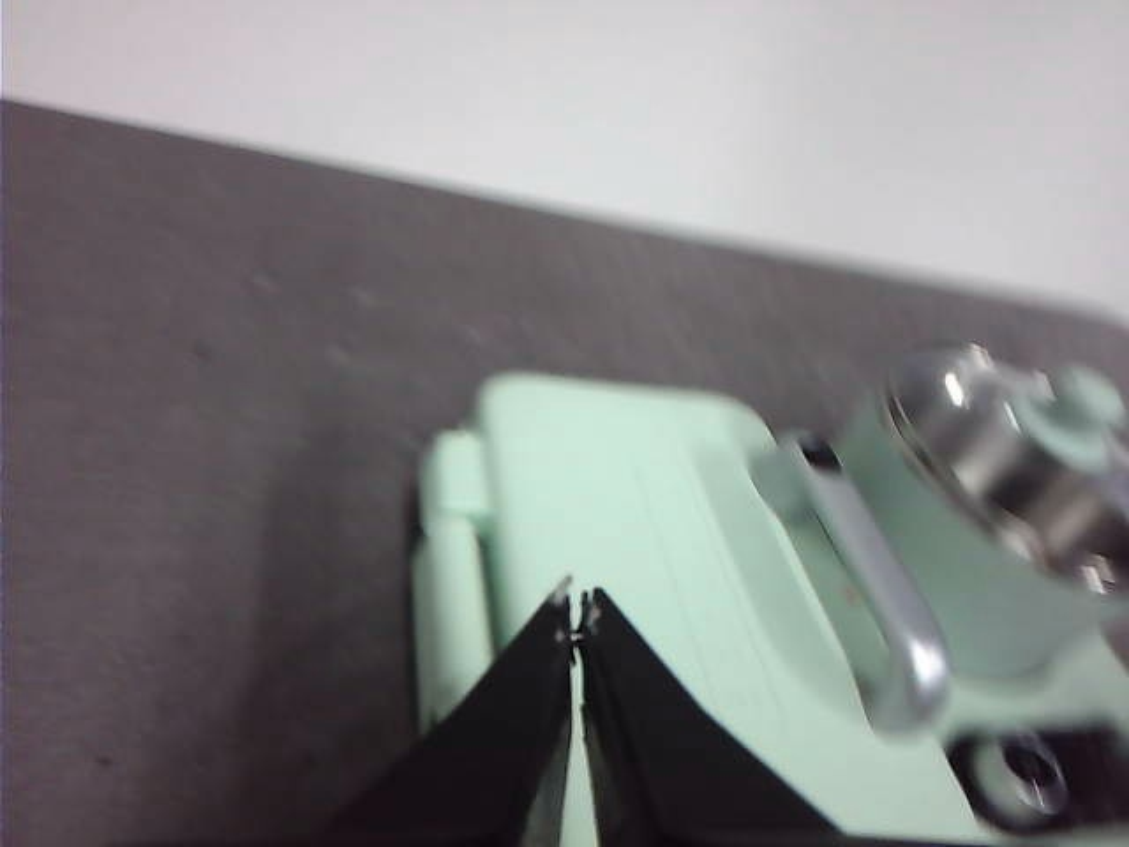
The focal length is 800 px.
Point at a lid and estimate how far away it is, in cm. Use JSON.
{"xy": [1020, 449], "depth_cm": 41.2}
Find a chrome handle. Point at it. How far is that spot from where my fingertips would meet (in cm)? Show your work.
Where the fingertips would meet: pixel (584, 616), depth ≈ 12.3 cm
Chrome handle: pixel (801, 475), depth ≈ 36.1 cm
Ahead = object depth - fingertip depth = 36.1 - 12.3 = 23.8 cm
Right of the fingertips ≈ 10.0 cm
Down from the fingertips ≈ -0.7 cm
Distance = √(ahead² + right² + down²) = √(23.8² + 10.0² + (-0.7)²) = 25.8 cm
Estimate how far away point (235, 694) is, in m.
0.331
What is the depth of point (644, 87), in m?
0.704
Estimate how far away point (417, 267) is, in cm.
60.2
